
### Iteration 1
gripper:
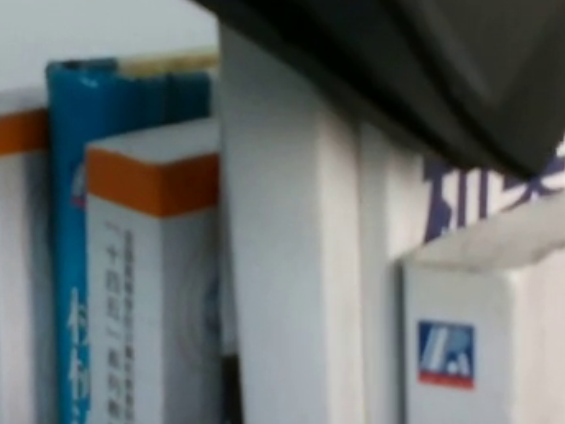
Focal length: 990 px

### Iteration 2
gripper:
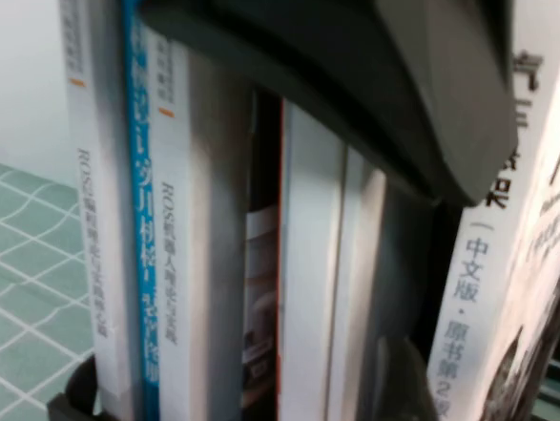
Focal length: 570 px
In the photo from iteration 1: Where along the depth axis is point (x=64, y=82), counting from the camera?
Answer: roughly 17.1 centimetres
